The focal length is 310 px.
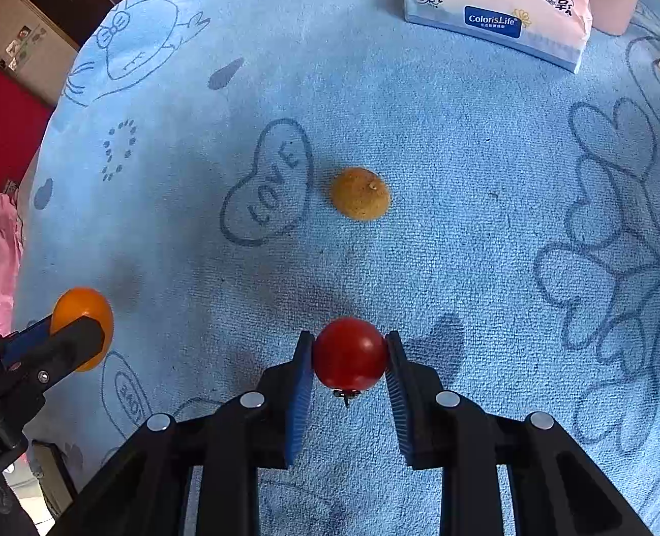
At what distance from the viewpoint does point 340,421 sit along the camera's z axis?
139 millimetres

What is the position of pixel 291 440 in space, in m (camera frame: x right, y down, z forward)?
(-0.010, 0.045, 0.072)

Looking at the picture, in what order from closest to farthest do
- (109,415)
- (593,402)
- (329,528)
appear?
(593,402)
(329,528)
(109,415)

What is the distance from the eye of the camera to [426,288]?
139mm

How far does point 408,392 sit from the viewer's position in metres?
0.084

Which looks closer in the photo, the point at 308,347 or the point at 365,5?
the point at 308,347

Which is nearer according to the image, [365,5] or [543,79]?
[543,79]

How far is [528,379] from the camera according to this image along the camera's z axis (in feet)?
0.380

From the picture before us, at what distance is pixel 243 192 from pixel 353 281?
0.086 m

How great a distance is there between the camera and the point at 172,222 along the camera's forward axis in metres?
0.193

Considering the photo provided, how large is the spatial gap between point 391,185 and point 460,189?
3.5 centimetres

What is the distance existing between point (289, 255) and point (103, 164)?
230 millimetres

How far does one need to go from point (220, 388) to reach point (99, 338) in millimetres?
74

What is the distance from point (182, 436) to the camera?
2.71 inches

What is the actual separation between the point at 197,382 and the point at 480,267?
0.167 metres

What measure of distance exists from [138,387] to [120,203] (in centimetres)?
14.8

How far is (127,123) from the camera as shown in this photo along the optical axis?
0.234 metres

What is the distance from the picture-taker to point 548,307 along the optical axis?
11.8cm

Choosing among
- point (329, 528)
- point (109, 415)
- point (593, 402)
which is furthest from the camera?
point (109, 415)

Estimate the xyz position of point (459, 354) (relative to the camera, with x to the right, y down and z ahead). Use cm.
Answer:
(5.8, 4.0, 12.9)

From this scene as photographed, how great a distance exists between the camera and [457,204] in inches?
5.56

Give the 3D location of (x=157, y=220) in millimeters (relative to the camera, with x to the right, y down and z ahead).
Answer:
(-125, -34, 199)

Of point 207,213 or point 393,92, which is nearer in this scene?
point 393,92
